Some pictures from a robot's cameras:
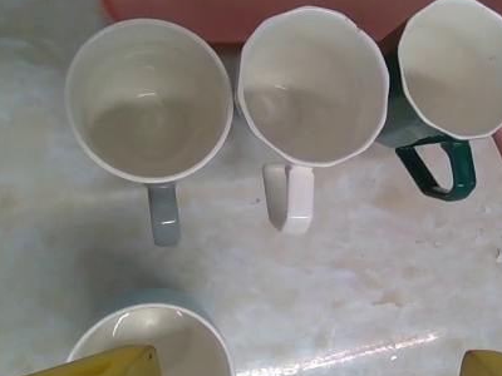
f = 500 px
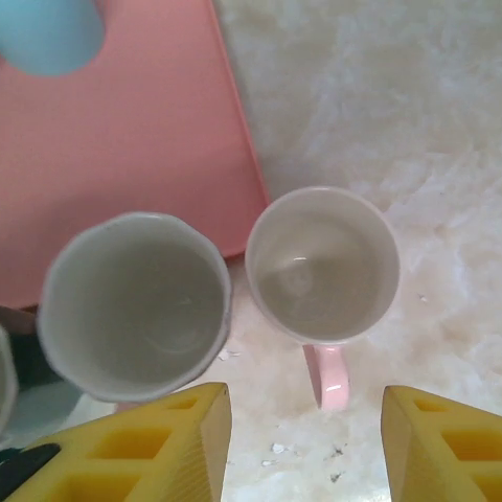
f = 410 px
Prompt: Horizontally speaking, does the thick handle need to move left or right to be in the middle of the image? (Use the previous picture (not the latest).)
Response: left

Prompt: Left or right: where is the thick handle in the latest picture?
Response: right

